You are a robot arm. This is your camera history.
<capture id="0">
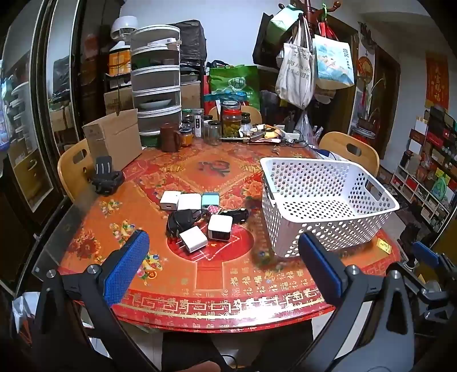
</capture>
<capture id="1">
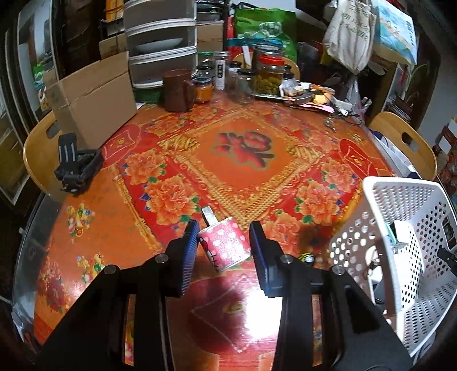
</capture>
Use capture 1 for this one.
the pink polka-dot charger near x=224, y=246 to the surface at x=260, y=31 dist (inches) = 43.9
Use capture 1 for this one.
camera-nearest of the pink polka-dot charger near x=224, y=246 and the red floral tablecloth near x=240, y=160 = pink polka-dot charger
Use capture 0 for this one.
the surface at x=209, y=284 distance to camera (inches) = 10.7
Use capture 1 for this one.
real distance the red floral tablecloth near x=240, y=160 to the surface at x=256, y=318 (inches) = 10.8
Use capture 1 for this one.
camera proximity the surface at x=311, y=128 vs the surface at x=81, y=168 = surface at x=81, y=168
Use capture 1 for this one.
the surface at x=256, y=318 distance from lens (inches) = 6.3
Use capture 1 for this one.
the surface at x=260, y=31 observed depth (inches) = 28.6
